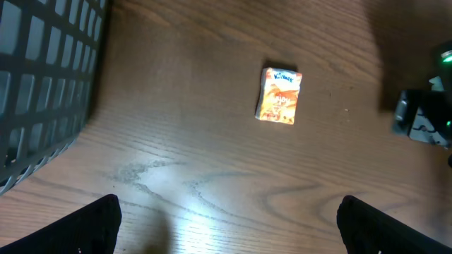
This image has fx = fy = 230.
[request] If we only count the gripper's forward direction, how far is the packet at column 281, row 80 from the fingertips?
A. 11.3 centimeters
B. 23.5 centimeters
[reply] B.
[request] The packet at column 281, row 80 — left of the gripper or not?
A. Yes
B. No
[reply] B.
